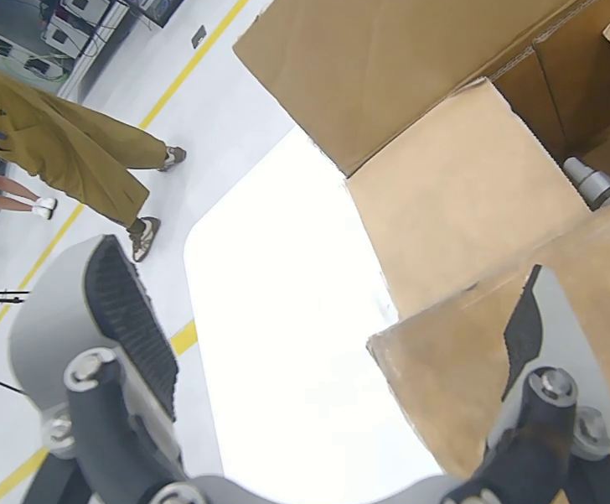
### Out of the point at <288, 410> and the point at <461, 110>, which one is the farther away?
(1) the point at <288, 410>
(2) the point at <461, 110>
(1) the point at <288, 410>

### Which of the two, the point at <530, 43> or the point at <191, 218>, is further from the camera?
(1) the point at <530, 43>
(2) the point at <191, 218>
(2) the point at <191, 218>

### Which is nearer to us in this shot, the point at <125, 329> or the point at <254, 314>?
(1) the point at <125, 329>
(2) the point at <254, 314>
(1) the point at <125, 329>

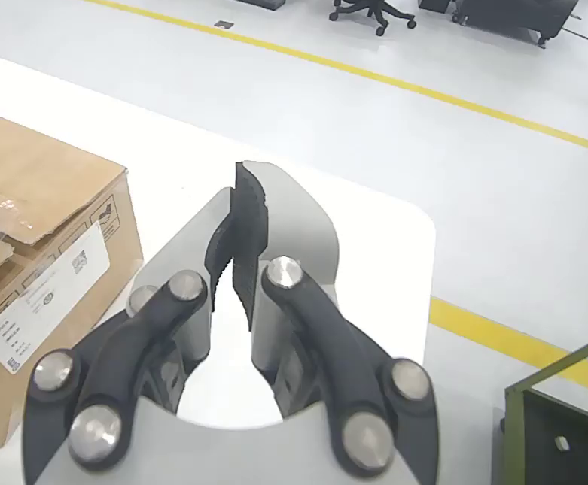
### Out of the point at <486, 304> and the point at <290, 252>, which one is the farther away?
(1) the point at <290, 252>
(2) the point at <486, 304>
(2) the point at <486, 304>

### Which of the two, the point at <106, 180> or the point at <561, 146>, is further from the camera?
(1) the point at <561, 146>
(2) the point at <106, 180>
(1) the point at <561, 146>

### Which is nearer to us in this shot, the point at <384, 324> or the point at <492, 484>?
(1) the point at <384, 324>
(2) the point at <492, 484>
(1) the point at <384, 324>

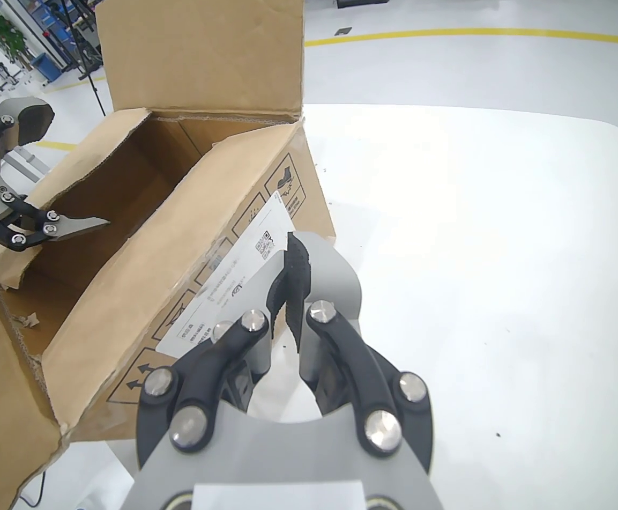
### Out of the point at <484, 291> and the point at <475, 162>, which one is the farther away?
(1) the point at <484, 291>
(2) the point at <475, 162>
(2) the point at <475, 162>

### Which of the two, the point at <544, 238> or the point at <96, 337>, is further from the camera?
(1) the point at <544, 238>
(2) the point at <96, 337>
(1) the point at <544, 238>

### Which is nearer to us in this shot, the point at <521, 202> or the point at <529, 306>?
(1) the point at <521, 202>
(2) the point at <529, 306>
(2) the point at <529, 306>

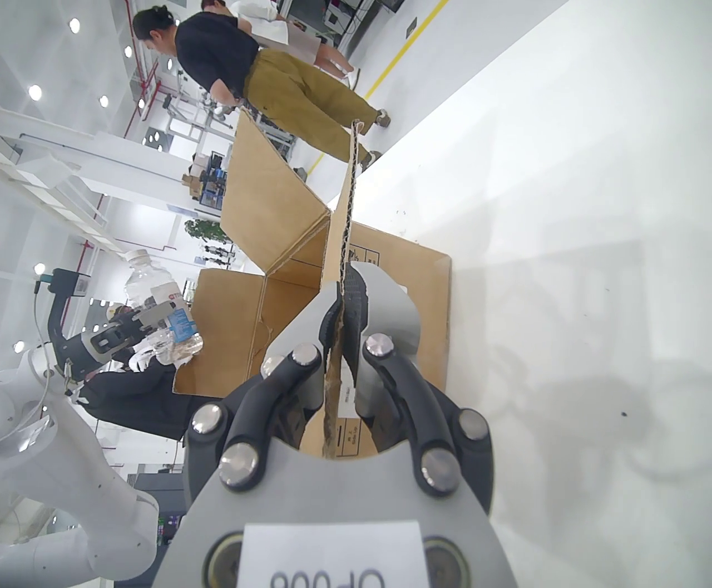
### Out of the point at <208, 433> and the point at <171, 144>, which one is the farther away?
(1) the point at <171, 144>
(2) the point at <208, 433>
(1) the point at <171, 144>

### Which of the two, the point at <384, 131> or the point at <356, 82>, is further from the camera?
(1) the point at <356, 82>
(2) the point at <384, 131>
(1) the point at <356, 82>

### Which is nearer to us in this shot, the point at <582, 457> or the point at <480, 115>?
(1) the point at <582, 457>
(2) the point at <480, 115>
(1) the point at <582, 457>

